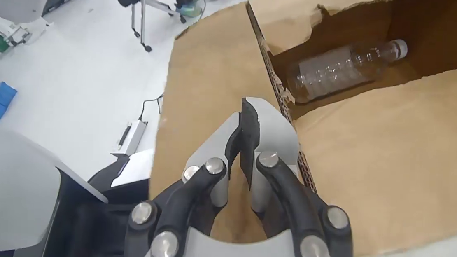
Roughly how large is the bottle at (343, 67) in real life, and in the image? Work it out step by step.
Physical size ≈ 18.7 cm
Opposite edges: (288, 86), (406, 47)
Size in pixels = √((406 − 288)² + (86 − 47)²) = 124 px
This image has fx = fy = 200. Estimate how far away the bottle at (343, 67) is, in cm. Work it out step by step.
Distance = focal length × physical size ÷ size in pixels = 200 × 18.7 ÷ 124 = 30.2 cm
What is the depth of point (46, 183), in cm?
32.4
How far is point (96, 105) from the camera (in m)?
1.778
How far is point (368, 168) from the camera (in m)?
0.121
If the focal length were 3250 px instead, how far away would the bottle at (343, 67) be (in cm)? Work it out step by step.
Distance = focal length × physical size ÷ size in pixels = 3250 × 18.7 ÷ 124 = 490.1 cm
